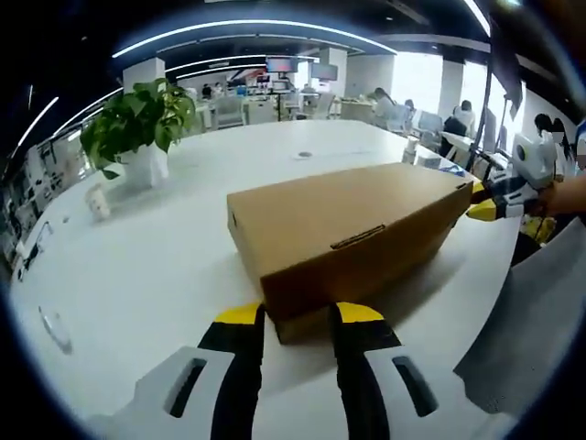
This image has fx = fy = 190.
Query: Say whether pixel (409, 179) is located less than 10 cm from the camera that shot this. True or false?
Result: False.
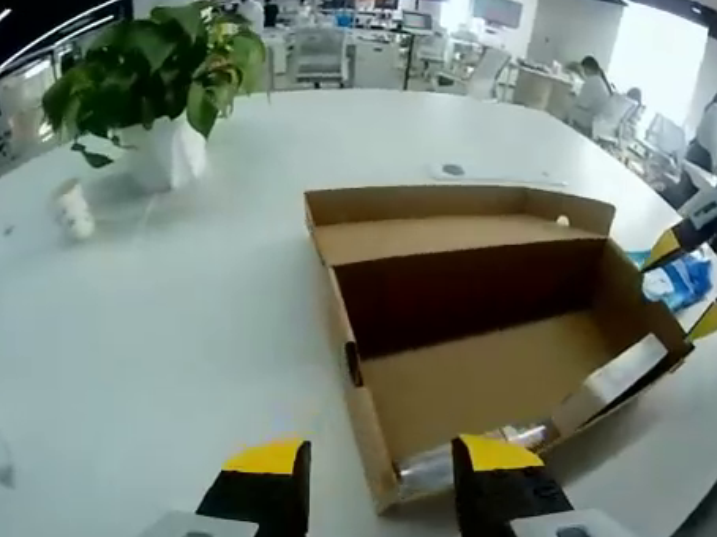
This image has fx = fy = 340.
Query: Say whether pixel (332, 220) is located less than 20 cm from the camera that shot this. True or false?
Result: False.
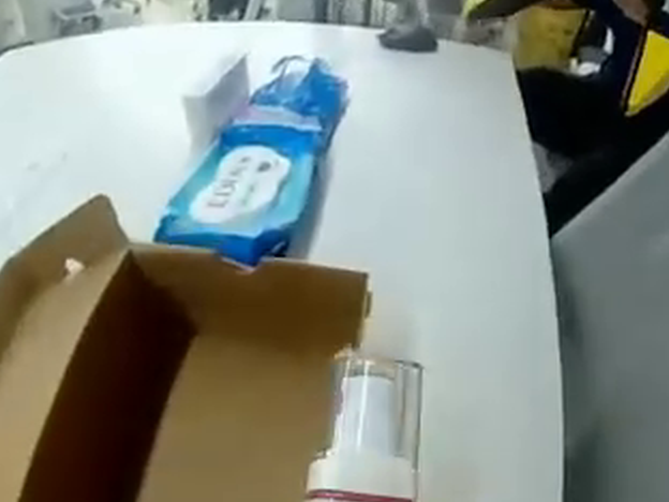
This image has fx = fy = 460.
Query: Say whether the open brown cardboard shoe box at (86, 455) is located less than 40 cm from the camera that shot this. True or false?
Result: True.
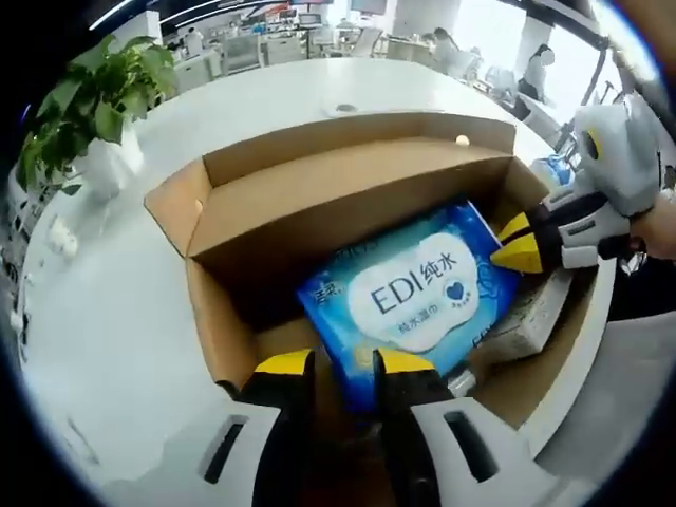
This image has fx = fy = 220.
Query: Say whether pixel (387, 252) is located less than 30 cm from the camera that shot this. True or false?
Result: True.
